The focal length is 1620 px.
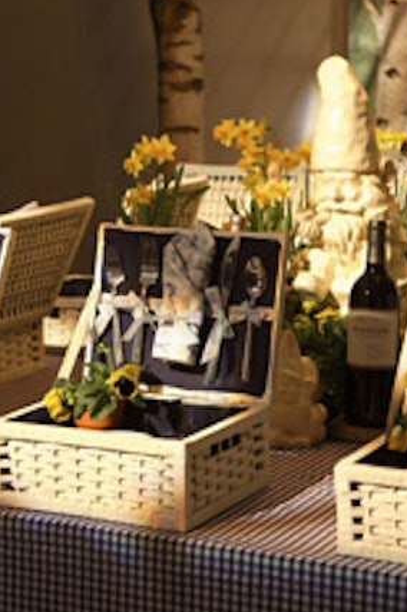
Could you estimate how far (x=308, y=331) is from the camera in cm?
285

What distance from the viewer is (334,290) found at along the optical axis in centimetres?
301

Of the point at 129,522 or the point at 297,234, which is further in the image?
the point at 297,234

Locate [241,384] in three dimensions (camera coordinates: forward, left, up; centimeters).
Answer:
(257, -6, -12)

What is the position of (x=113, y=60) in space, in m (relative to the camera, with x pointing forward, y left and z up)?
(7.43, 0.41, 1.12)

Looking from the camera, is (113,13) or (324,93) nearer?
(324,93)

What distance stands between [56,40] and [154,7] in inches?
20.8

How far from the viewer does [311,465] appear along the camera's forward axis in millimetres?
2644

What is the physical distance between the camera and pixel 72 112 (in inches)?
281

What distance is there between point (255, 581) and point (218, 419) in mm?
345

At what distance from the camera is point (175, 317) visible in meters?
2.61

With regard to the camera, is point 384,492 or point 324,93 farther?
point 324,93

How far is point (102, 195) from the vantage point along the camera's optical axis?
7.39 m

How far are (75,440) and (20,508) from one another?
0.45ft

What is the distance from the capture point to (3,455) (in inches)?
94.1

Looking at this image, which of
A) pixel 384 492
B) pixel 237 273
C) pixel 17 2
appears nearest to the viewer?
pixel 384 492

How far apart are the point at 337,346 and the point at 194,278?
36 centimetres

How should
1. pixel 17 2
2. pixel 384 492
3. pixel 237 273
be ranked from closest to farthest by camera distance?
pixel 384 492
pixel 237 273
pixel 17 2

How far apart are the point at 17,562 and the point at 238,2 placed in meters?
5.23

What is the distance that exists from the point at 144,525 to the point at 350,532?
31 centimetres

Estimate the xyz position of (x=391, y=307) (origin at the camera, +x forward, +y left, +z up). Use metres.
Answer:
(2.61, -0.30, 0.00)

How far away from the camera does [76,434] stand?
233 cm

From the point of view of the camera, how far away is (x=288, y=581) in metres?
2.14
